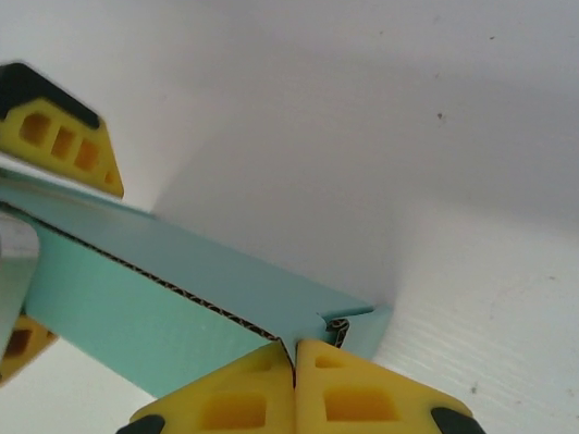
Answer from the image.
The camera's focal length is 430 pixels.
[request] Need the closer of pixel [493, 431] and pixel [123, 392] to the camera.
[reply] pixel [493, 431]
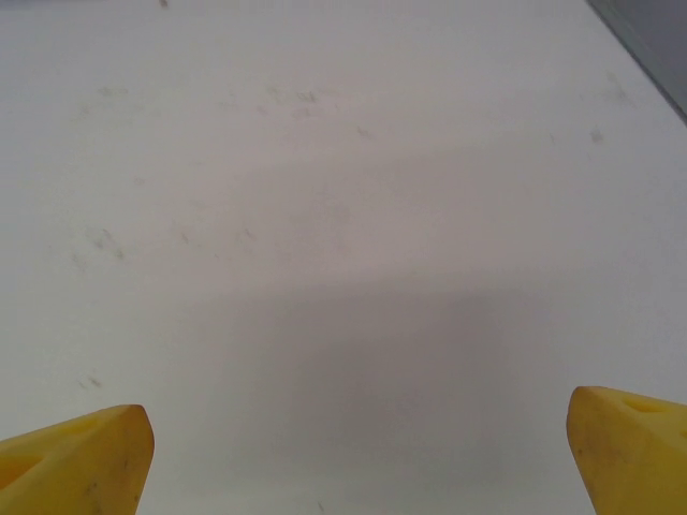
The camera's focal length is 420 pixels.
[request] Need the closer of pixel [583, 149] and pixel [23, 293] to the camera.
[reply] pixel [23, 293]
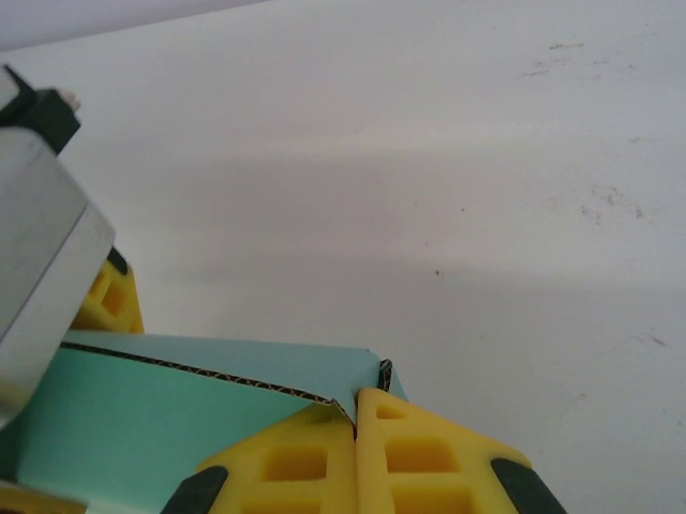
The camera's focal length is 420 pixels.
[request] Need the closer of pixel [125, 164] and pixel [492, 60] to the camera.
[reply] pixel [492, 60]
